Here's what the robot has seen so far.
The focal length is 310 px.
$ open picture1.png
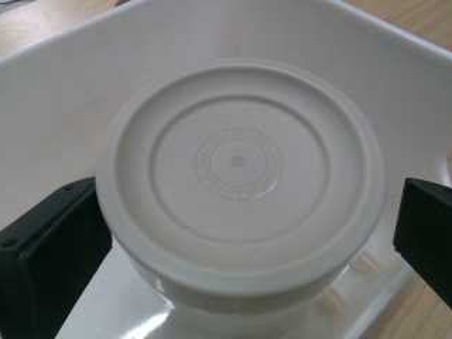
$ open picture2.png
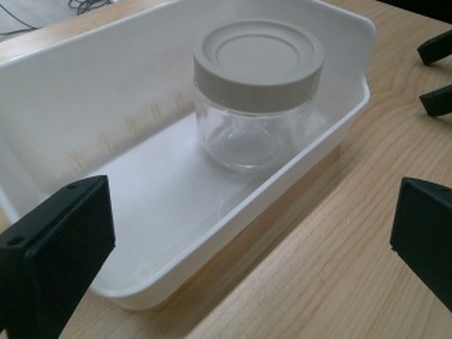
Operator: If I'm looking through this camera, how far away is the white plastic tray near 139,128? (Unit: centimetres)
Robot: 25.5 centimeters
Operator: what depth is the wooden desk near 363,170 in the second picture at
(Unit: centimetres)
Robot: 24.1 centimeters
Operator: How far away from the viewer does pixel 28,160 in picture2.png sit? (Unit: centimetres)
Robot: 20.1 centimeters
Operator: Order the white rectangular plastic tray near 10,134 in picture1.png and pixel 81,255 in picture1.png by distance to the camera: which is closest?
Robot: pixel 81,255 in picture1.png
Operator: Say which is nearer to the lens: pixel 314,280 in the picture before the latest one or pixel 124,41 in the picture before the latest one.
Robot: pixel 314,280 in the picture before the latest one
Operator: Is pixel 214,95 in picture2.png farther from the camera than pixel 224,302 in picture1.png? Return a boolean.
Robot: true
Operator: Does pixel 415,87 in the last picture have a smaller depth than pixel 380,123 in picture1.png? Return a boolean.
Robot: false
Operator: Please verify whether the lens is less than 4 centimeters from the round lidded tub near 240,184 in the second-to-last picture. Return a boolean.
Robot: false
